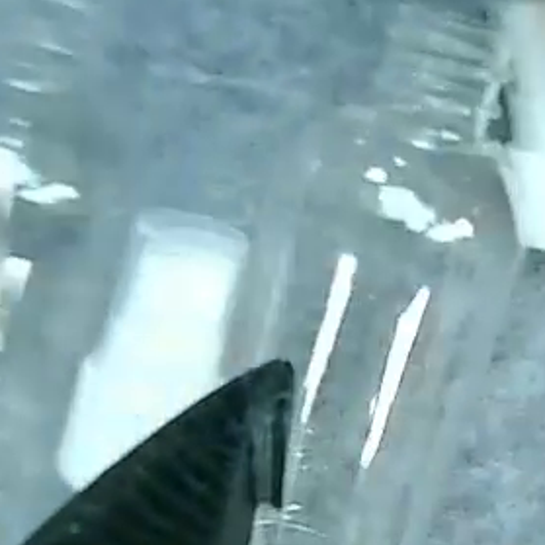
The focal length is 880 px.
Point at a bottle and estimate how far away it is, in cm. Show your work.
Location: (389, 247)
Opposite edges: (263, 349), (489, 360)
Apparent span = sqrt((489 - 263)^2 + (360 - 349)^2) = 226 px
Real span ≈ 4.2 cm
Depth = focal length * real span / apparent span = 880 * 4.2 / 226 = 16.4 cm
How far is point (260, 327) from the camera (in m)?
0.164
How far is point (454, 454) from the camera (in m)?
0.171
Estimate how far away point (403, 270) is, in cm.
15.9
